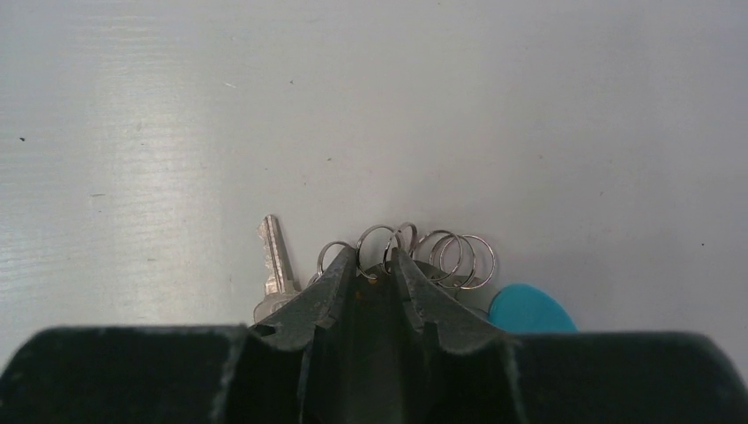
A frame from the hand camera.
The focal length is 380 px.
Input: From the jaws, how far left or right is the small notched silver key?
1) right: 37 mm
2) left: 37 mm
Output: 2
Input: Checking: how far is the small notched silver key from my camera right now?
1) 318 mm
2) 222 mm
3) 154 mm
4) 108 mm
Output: 3
